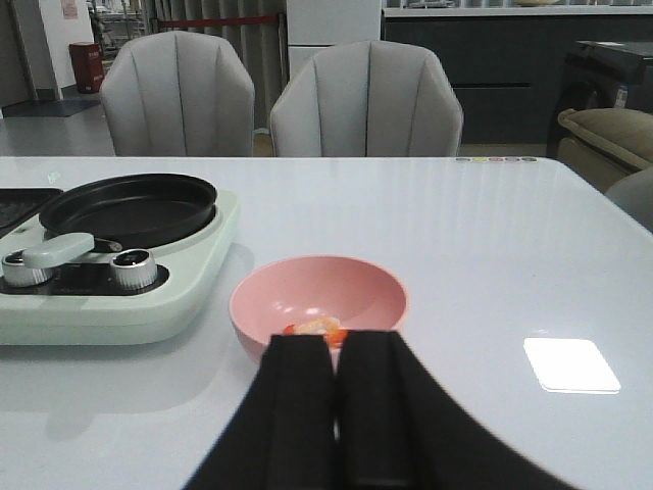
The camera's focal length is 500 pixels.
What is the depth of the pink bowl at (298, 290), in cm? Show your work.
Physical span ~ 13.2 cm
Opposite edges: (231, 320), (398, 281)
Span in pixels = sqrt((398 - 231)**2 + (320 - 281)**2) = 171 px
Distance from the camera = focal length * physical span / span in pixels = 500 * 13.2 / 171 = 38.6 cm
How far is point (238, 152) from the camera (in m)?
1.754
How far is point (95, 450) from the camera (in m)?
0.321
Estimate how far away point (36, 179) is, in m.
0.811
